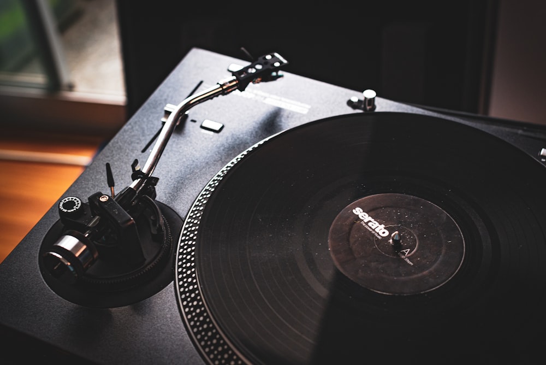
the record label @ (396, 243) depth estimate (centimetres): 64.2
direct distance point (473, 241)–the record label @ (396, 243) (centimetres): 5.6
point (485, 305) distance to camera (centimetres): 59.9
point (415, 170) depth estimate (centimetres): 68.4
3D dist point (197, 225) to point (485, 305) (centimetres): 21.5
